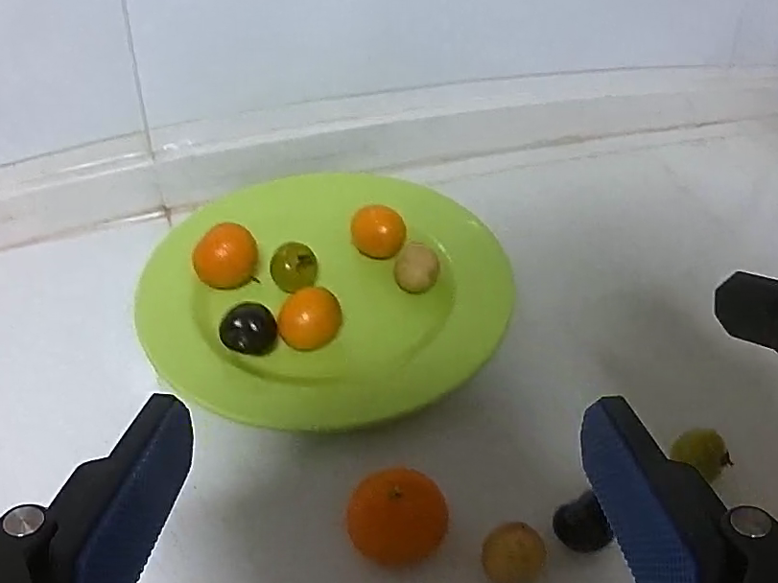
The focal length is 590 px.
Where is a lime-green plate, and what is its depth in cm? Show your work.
Pixel: (401, 350)
Endpoints: (136, 302), (512, 302)
Span in pixels = 512 - 136 = 376 px
Actual span ≈ 21.1 cm
Depth = focal length · actual span / span in pixels = 590 · 21.1 / 376 = 33.1 cm
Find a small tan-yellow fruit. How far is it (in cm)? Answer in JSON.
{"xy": [513, 558], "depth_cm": 19.8}
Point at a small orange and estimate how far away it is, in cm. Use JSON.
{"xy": [395, 515], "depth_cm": 20.5}
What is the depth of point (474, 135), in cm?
47.2
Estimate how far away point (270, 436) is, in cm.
26.8
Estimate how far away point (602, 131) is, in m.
0.513
